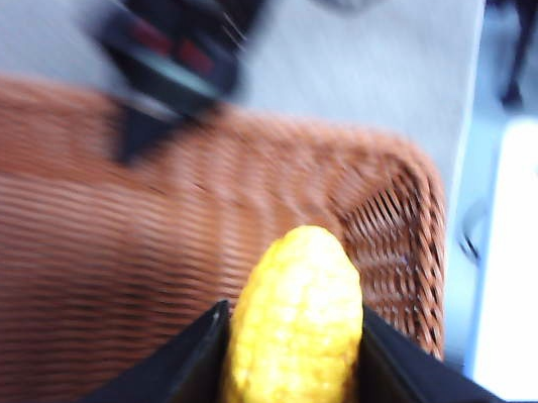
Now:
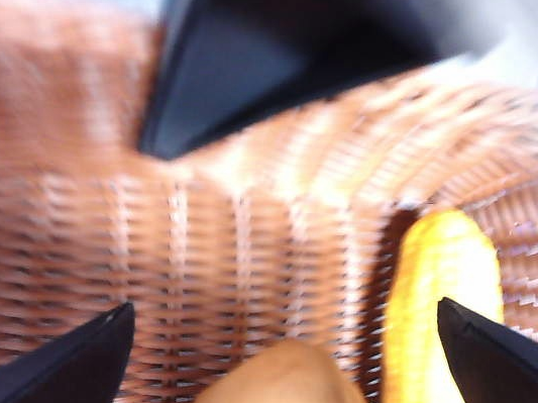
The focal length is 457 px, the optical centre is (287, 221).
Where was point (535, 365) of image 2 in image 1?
on the gripper
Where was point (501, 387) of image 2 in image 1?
on the gripper
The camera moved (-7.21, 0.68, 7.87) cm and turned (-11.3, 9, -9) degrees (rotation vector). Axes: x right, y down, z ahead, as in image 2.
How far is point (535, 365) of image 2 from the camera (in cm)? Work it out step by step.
Same point in image 1: it moves with the camera, so can't triangulate
Depth ≈ 9.1 cm
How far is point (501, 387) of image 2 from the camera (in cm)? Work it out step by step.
Same point in image 1: it moves with the camera, so can't triangulate
Depth ≈ 9.4 cm
